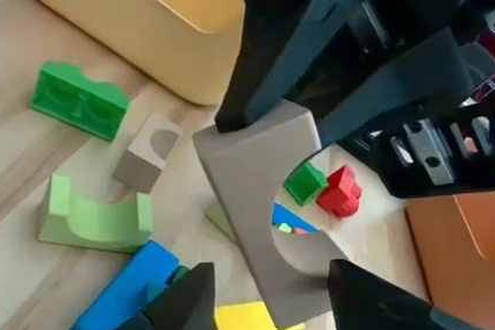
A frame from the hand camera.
Q: How far should the jaws open to grab the green block near (85, 102)? Tell me briefly.
A: Around 4 cm, I'd say.
